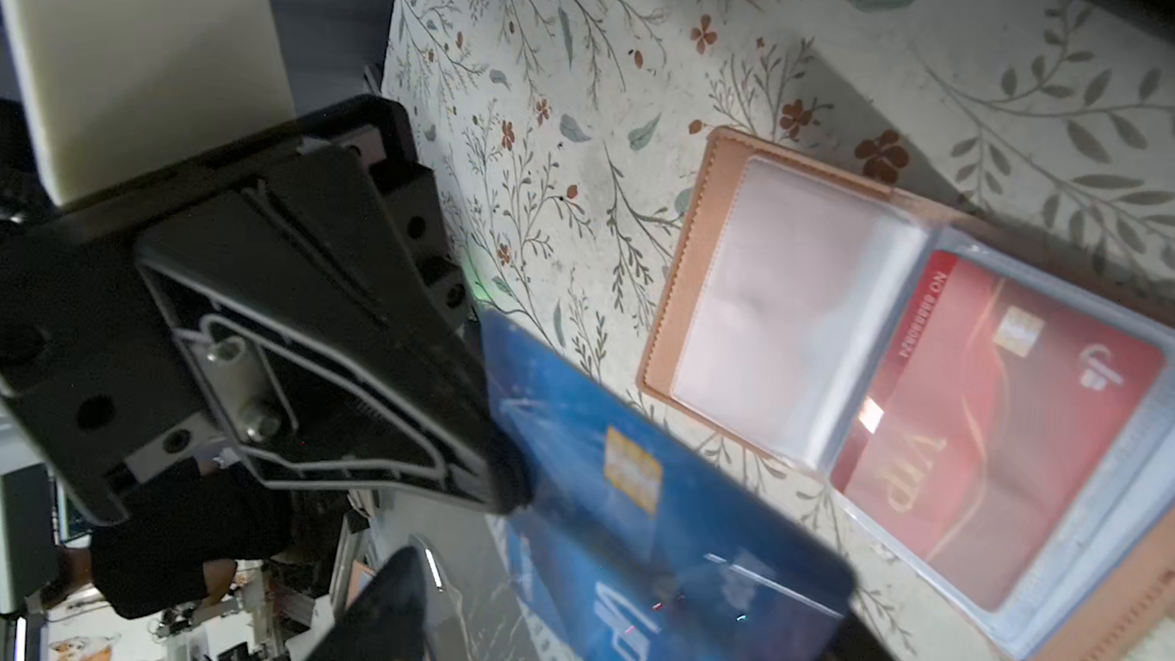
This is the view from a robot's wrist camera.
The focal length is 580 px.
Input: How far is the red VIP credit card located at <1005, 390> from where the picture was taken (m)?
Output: 0.158m
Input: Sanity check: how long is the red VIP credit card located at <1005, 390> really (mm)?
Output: 84mm
